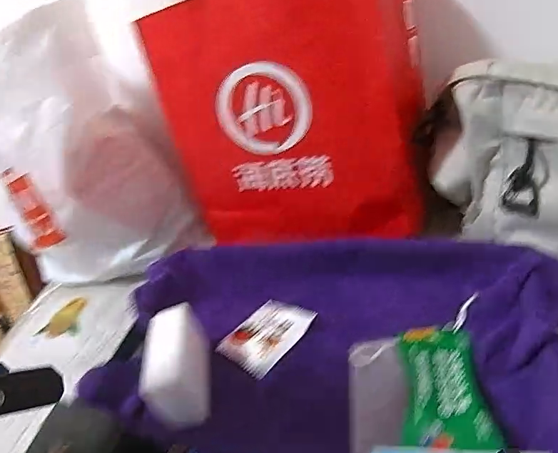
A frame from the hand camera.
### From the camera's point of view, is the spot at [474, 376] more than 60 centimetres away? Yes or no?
no

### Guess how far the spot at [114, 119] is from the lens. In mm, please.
465 millimetres

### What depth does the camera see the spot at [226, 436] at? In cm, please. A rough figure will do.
28 centimetres

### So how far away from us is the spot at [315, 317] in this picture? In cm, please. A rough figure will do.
35 centimetres

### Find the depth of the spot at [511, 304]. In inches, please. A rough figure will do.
11 inches

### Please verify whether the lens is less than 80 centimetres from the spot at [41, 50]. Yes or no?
yes

